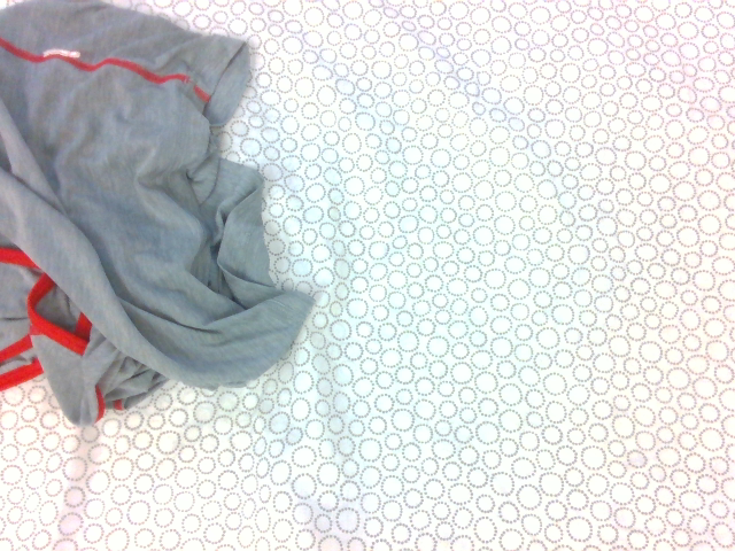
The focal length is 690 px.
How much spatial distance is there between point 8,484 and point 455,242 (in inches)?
13.80

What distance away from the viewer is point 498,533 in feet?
1.575

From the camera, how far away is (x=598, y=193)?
505 mm

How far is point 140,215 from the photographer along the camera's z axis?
46.5 centimetres

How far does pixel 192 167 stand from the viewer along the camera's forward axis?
484 millimetres

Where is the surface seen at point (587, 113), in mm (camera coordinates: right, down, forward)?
(160, -114, 513)

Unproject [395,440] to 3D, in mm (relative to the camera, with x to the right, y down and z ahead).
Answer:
(19, 119, 486)

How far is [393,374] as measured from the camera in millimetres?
491

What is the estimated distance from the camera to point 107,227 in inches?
17.94

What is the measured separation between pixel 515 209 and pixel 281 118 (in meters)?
0.182

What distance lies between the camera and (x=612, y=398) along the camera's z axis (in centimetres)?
49.0

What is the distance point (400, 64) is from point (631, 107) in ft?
0.564

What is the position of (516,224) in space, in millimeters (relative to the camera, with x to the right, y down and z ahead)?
(106, -32, 502)

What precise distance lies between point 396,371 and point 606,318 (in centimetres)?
15.4

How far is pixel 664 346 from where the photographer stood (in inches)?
19.44

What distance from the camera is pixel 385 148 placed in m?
0.510

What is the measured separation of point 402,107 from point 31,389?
33.0 cm

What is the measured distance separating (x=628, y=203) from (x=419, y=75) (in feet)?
0.586
